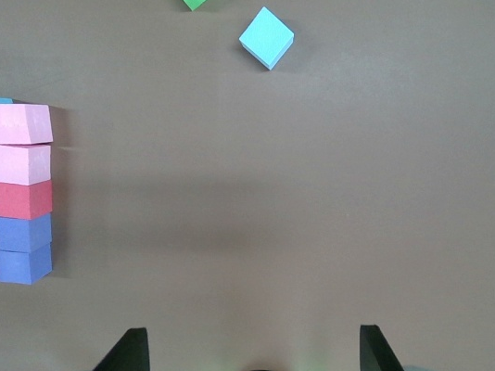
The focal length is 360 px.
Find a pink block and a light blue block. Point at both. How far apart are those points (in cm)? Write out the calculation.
Pink block: pixel (18, 123), depth ~ 56.6 cm
Light blue block: pixel (267, 38), depth ~ 53.7 cm
Offset in the image plane ~ 41.6 cm
Depth offset = 56.6 - 53.7 = 2.9 cm
Total distance = sqrt(offset in the image plane**2 + depth offset**2) = sqrt(41.6**2 + 2.9**2) = 41.7 cm
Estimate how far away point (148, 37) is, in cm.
59.3
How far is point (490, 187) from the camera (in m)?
0.643
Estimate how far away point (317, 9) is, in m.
0.581
